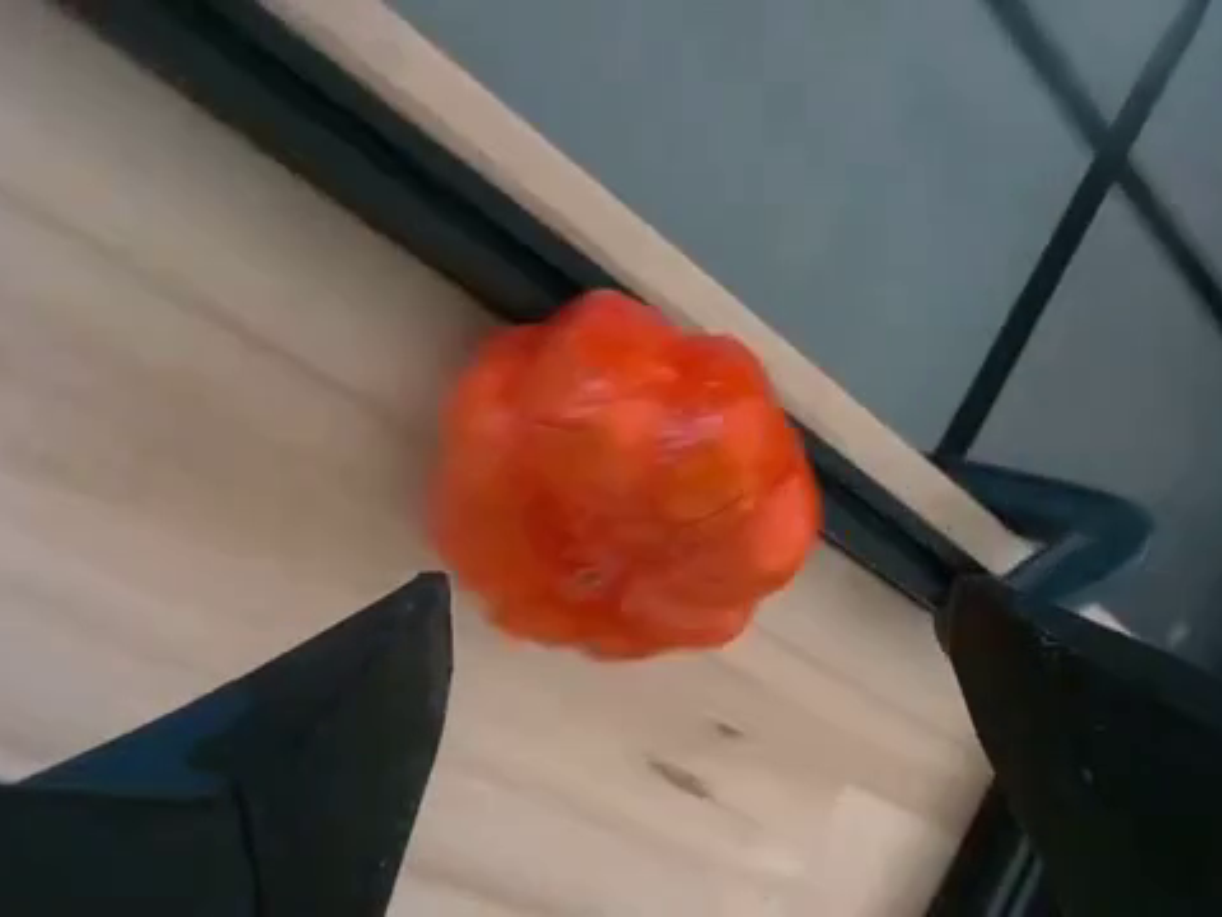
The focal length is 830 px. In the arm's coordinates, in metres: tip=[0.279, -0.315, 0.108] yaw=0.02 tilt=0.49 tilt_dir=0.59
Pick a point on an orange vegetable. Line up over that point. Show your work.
Orange vegetable: pixel (627, 510)
Where the gripper would land: (578, 539)
Offset right in the picture ≈ 0.008 m
Offset up in the picture ≈ 0.006 m
Picture right, in the arm's axes = (cos(yaw), sin(yaw)) = (cos(0.02), sin(0.02)) = (1.000, 0.020)
Picture up, in the arm's axes = (-sin(yaw), cos(yaw)) = (-0.020, 1.000)
Move = offset right × picture right + offset up × picture up = 0.008 × (1.000, 0.020) + 0.006 × (-0.020, 1.000) = (0.008, 0.006) m
Target = tip + move = (0.279, -0.315) + (0.008, 0.006) = (0.287, -0.309) m
Distance to move = √(0.008² + 0.006²) = 0.010 m
Lined up to begin with (within 0.02 m)? 0.010 < 0.02, so yes
